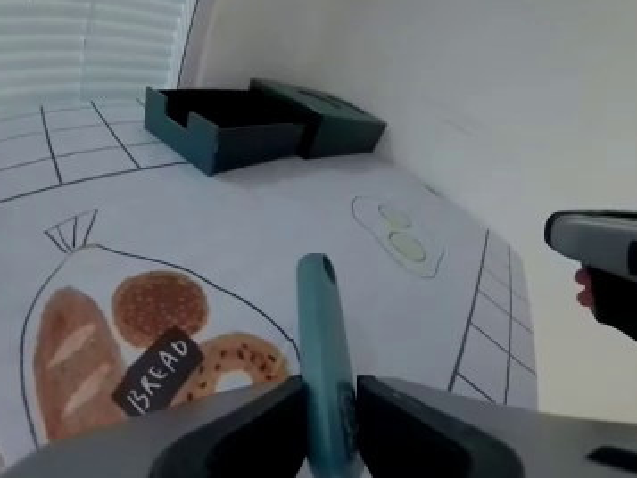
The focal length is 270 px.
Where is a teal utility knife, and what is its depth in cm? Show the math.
Pixel: (322, 368)
Endpoints: (302, 375), (352, 371)
Size in pixels = √((352 − 302)² + (375 − 371)²) = 50 px
Physical size ≈ 2.0 cm
Depth = focal length × physical size / size in pixels = 270 × 2.0 / 50 = 10.8 cm
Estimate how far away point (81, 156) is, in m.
0.188
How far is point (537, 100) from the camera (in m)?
0.360
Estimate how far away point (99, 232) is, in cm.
14.5
